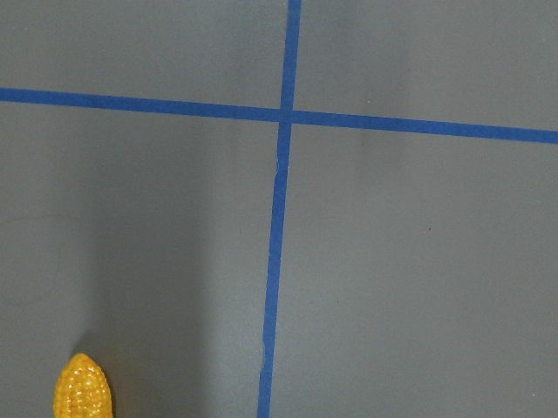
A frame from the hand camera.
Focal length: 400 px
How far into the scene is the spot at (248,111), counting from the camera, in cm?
~31.4 centimetres

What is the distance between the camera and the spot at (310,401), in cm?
~33.5 centimetres

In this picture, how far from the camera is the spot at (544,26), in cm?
~32.0 centimetres

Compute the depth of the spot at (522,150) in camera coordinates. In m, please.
~0.327 metres

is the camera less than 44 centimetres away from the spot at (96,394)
yes

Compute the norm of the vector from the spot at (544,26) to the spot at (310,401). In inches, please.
~14.1 inches

